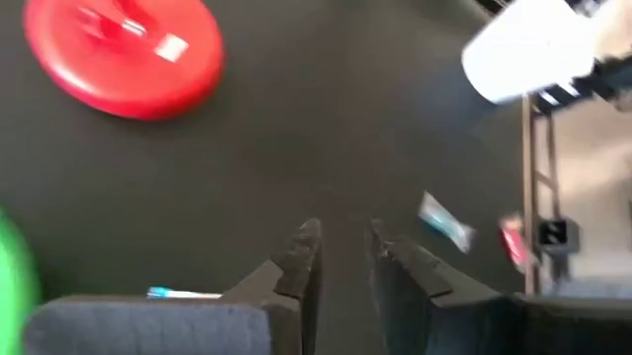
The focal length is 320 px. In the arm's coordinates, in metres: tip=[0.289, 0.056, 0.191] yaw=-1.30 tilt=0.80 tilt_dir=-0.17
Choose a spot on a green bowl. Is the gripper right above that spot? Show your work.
Green bowl: at (18, 285)
Going straight down, the gripper lands at: (239, 274)
Gap right in the image ≈ -0.108 m
Gap up in the image ≈ -0.016 m
Image right, in the arm's axes = (cos(yaw), sin(yaw)) = (cos(-1.30), sin(-1.30)) = (0.267, -0.964)
Image up, in the arm's axes = (-sin(yaw), cos(yaw)) = (0.964, 0.267)
Move = gap right × image right + gap up × image up = -0.108 × (0.267, -0.964) + (-0.016) × (0.964, 0.267) = (-0.044, 0.100) m
Goal = tip + move = (0.289, 0.056) + (-0.044, 0.100) = (0.245, 0.156) m
Distance to move = √((-0.044)² + 0.100²) = 0.109 m
Lined up (within 0.02 m)? 0.109 ≥ 0.02, so no
